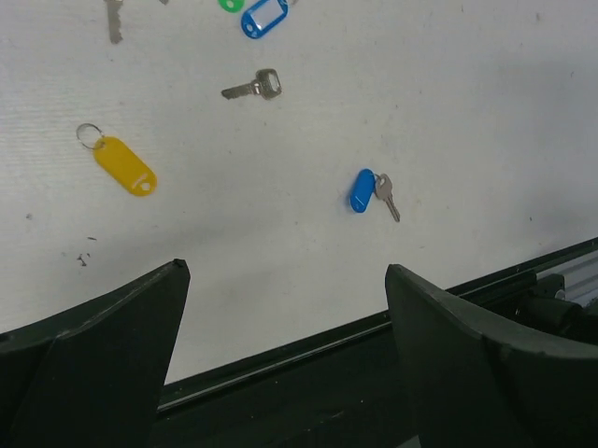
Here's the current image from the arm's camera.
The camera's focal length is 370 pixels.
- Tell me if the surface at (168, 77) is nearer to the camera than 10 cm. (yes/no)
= no
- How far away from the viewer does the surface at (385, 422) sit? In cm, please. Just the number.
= 38.8
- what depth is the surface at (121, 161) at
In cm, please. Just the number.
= 25.7
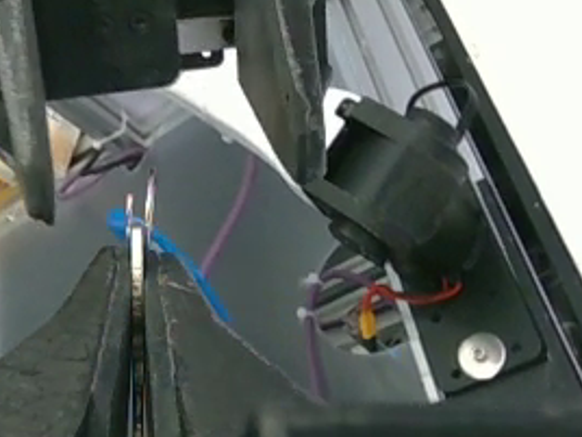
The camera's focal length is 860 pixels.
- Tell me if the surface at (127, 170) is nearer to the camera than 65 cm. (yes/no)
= no
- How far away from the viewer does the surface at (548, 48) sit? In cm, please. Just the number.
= 64.1
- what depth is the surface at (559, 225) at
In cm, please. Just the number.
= 57.9
